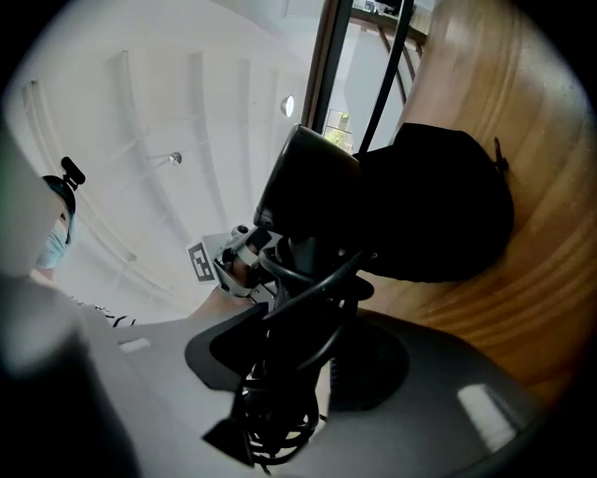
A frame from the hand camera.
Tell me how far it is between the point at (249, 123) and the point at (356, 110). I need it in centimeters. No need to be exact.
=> 334 centimeters
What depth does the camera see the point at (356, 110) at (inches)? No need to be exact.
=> 50 inches
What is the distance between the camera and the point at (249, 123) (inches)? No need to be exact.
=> 130 inches
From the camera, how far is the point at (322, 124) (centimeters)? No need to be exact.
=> 43 centimeters
